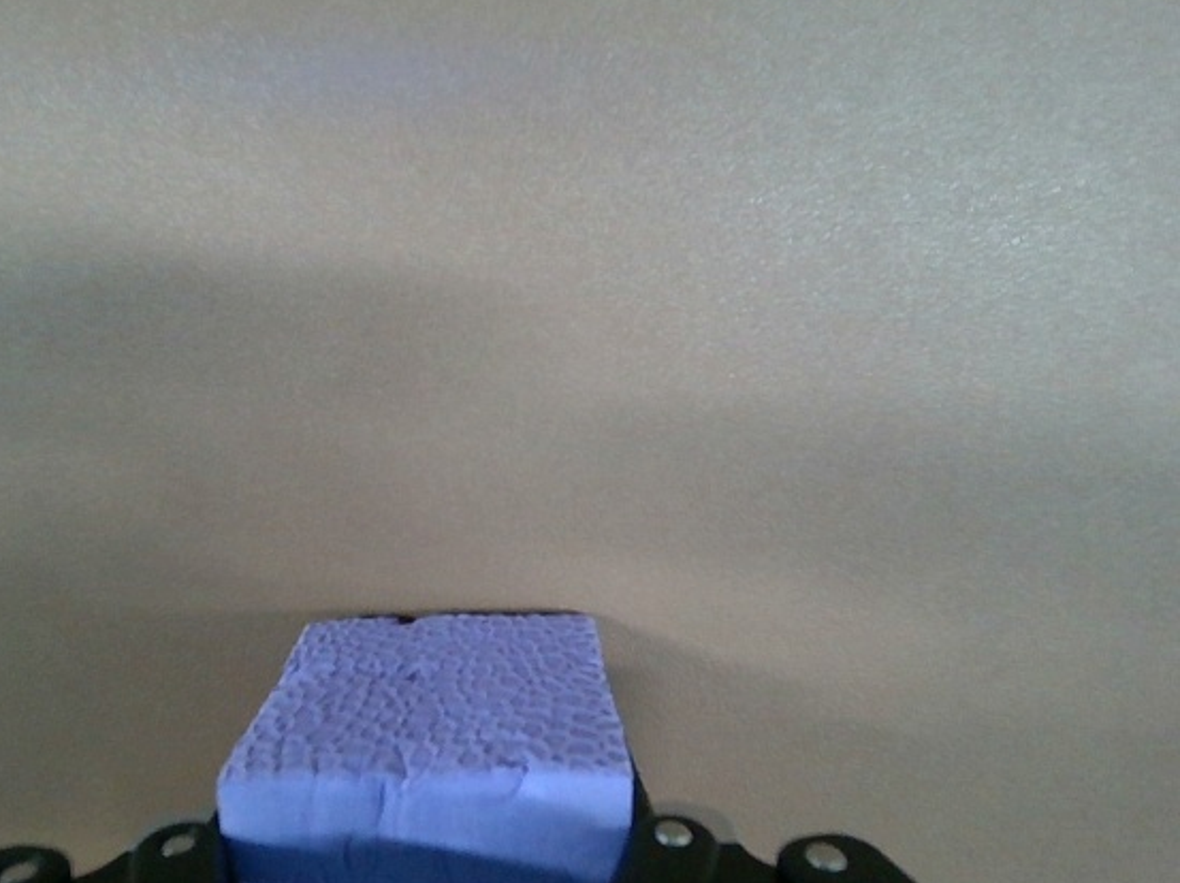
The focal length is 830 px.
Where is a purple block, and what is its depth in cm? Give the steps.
Location: (427, 785)
Edges: (218, 788), (632, 788)
Span in the image = 632 - 218 = 414 px
Physical span ≈ 5.5 cm
Distance = focal length · physical span / span in the image = 830 · 5.5 / 414 = 11.0 cm
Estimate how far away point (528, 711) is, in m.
0.125
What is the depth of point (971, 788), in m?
0.176
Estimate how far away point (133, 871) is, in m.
0.108
